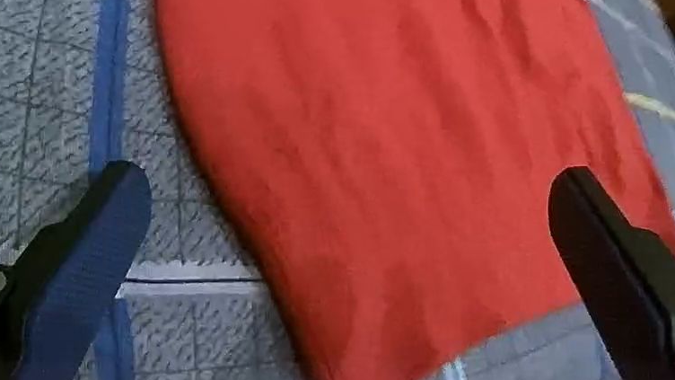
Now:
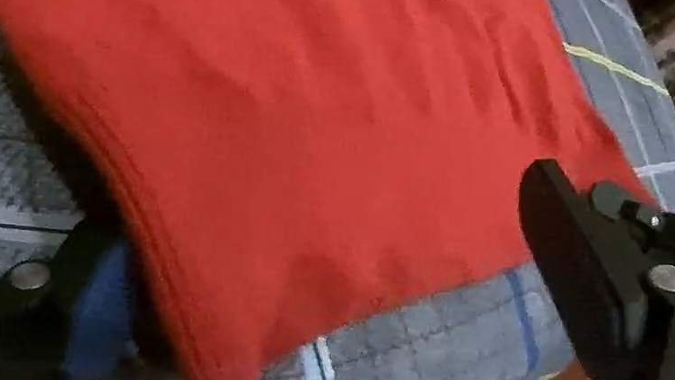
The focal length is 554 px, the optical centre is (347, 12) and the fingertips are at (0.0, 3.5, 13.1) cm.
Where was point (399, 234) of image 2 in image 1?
[510, 267]
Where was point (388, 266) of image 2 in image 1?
[503, 294]
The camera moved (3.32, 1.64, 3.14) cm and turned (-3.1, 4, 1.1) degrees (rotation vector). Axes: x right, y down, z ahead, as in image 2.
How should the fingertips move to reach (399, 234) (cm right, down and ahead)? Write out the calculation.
Same point in image 1: (510, 267)
Lens distortion: too large to triangulate
Depth ≈ 16.3 cm
Right of the camera ≈ 1.6 cm
Down from the camera ≈ 6.9 cm
Offset = (right, down, depth) - fingertips = (1.6, 6.9, 16.3) - (0.0, 3.5, 13.1) = (1.6, 3.4, 3.2) cm
Would the fingertips close on that exact spot? no
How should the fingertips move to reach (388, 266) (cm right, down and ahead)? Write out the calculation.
Same point in image 1: (503, 294)
Lens distortion: too large to triangulate
Depth ≈ 15.1 cm
Right of the camera ≈ 1.2 cm
Down from the camera ≈ 7.5 cm
Offset = (right, down, depth) - fingertips = (1.2, 7.5, 15.1) - (0.0, 3.5, 13.1) = (1.2, 4.0, 2.0) cm
Would the fingertips close on that exact spot? no
